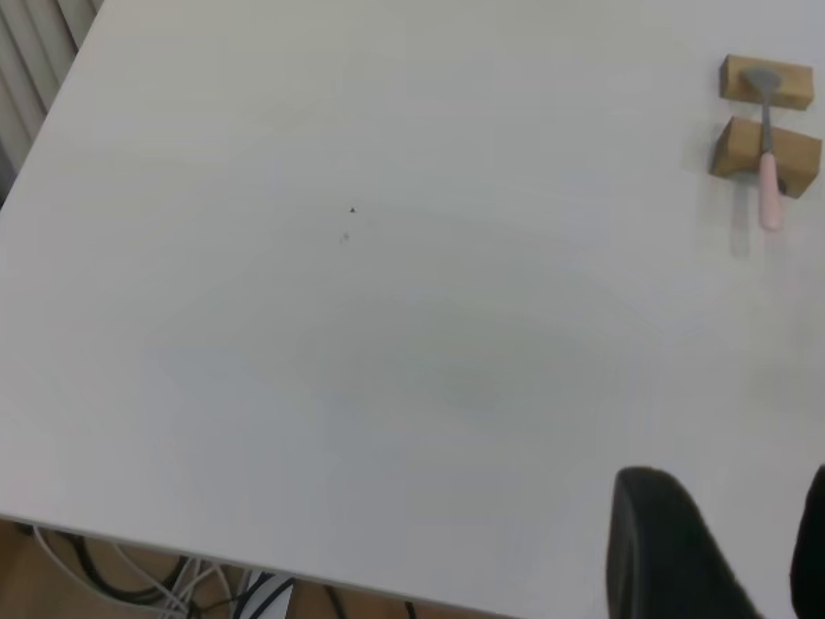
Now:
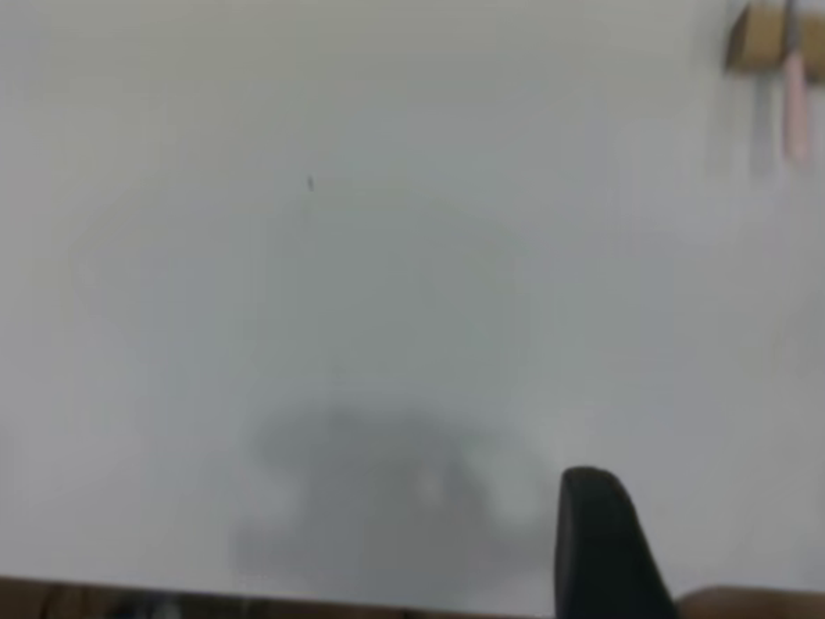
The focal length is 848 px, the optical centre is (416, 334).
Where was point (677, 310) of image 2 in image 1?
[665, 347]
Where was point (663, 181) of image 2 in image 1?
[656, 245]
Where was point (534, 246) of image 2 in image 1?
[542, 281]
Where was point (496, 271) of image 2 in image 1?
[507, 296]
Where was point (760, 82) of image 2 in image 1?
[739, 184]
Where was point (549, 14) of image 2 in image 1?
[567, 115]
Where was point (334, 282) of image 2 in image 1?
[361, 287]
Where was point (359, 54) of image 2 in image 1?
[407, 122]
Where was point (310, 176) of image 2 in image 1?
[353, 203]
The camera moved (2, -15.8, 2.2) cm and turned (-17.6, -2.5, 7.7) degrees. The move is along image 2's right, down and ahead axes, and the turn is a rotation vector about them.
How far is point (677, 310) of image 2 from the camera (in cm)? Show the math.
Match in image 1: (665, 347)
Lens distortion: small
With the camera's turn undone = (665, 347) rotated by (17.6, 2.5, -7.7) degrees = (701, 39)
Parallax in y = 39 - 310 = -271 px
Pixels from centre = 39 - 334 = -295 px
Depth = (focal length * move down - pixels from centre * move ahead) / parallax = (848 * (-15.8) - (-295) * 2.2) / (-271) = (-13398.4 - (-649)) / (-271) = -12749.4 / (-271) = 47.0 cm
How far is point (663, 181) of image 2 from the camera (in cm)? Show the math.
Match in image 1: (656, 245)
Lens distortion: small
With the camera's turn undone = (656, 245) rotated by (17.6, 2.5, -7.7) degrees = (686, -78)
Parallax in y = -78 - 181 = -259 px
Pixels from centre = -78 - 334 = -412 px
Depth = (focal length * move down - pixels from centre * move ahead) / parallax = (848 * (-15.8) - (-412) * 2.2) / (-259) = (-13398.4 - (-906.4)) / (-259) = -12492 / (-259) = 48.2 cm
